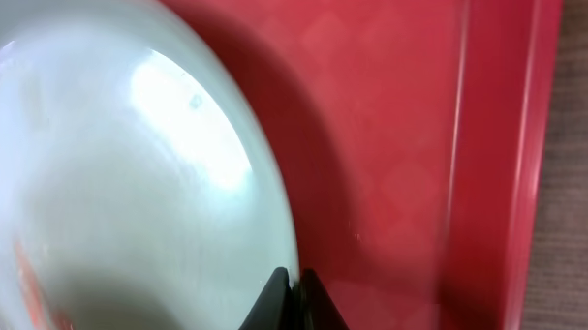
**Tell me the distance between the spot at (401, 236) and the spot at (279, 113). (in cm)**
Roughly 5.3cm.

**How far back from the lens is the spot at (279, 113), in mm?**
Roughly 100mm.

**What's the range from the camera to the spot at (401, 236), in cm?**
Roughly 9.5cm.

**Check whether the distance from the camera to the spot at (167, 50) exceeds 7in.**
No.

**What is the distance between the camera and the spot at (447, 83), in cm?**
Roughly 8.6cm.

